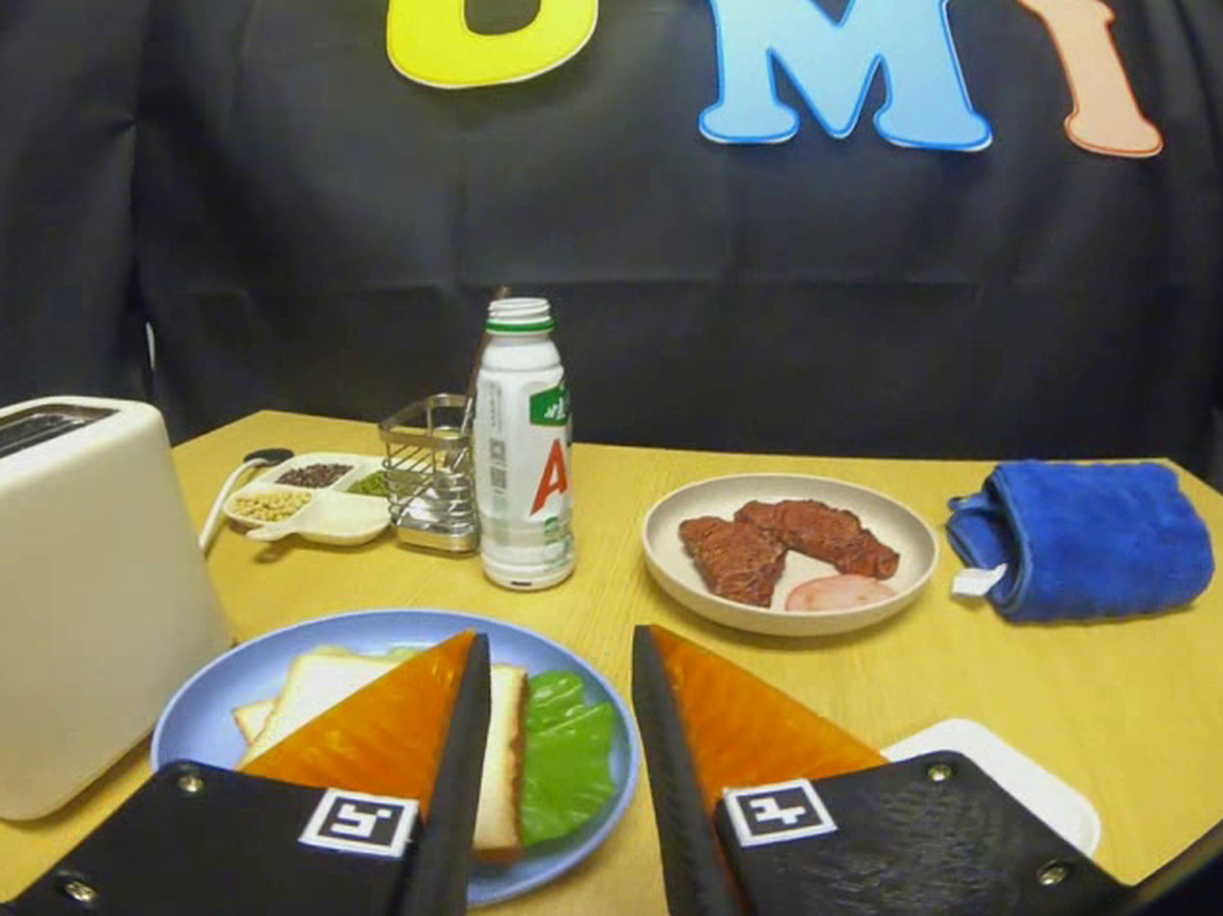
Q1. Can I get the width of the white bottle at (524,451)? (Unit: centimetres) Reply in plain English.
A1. I'd put it at 5.9 centimeters.

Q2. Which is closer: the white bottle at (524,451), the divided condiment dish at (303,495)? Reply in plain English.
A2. The white bottle is closer to the camera.

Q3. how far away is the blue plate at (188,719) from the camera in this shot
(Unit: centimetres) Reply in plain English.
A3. It's about 20.6 centimeters away.

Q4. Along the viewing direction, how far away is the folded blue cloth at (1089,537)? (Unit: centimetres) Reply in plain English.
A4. The depth is 28.4 centimeters.

